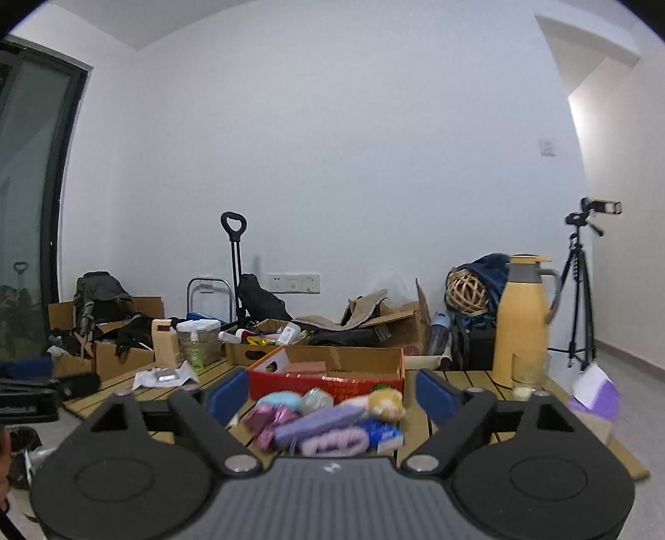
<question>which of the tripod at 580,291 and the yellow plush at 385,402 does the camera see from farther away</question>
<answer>tripod</answer>
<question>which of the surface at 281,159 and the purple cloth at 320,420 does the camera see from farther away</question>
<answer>surface at 281,159</answer>
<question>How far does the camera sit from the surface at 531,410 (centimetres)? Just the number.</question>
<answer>7.3</answer>
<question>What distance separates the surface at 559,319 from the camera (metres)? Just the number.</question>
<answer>1.175</answer>
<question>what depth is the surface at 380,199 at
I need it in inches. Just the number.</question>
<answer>52.2</answer>
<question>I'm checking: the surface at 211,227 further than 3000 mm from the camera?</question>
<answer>No</answer>
